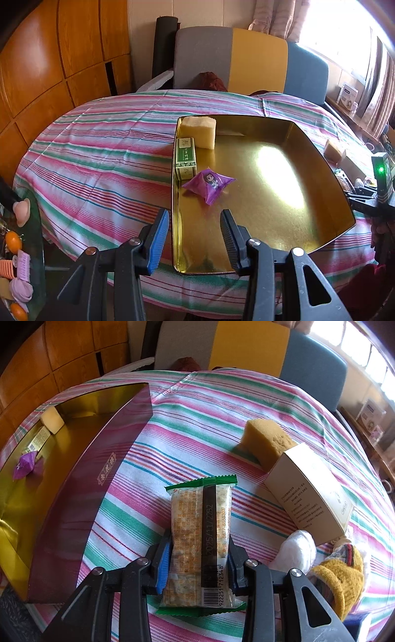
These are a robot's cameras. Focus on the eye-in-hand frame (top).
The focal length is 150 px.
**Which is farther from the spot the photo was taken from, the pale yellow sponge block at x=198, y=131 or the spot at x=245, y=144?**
The spot at x=245, y=144

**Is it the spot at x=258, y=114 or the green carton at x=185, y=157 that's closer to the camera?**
The green carton at x=185, y=157

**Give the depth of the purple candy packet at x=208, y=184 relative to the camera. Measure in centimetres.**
About 20.0 centimetres

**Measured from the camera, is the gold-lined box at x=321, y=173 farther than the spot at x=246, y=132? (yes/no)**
No

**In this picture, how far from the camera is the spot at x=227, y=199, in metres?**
About 0.223 metres

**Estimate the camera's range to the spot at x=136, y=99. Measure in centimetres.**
About 48.5 centimetres

